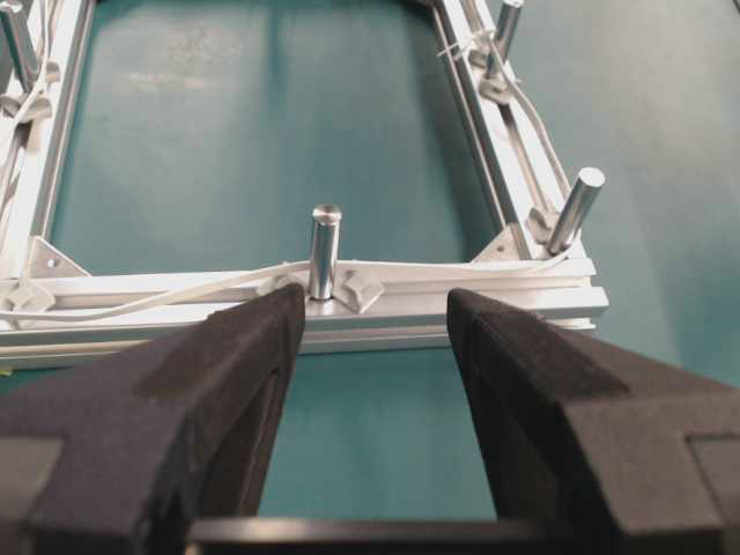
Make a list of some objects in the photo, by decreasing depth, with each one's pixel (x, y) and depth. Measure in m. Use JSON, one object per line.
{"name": "metal cylindrical peg", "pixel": [507, 32], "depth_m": 0.440}
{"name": "white cable", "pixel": [542, 134], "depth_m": 0.436}
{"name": "silver aluminum frame", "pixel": [518, 177], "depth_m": 0.417}
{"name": "white cable", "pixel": [39, 84], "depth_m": 0.413}
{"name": "white cable", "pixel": [518, 268], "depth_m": 0.363}
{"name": "metal cylindrical peg", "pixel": [589, 183], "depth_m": 0.334}
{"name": "metal cylindrical peg", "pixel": [326, 219], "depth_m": 0.304}

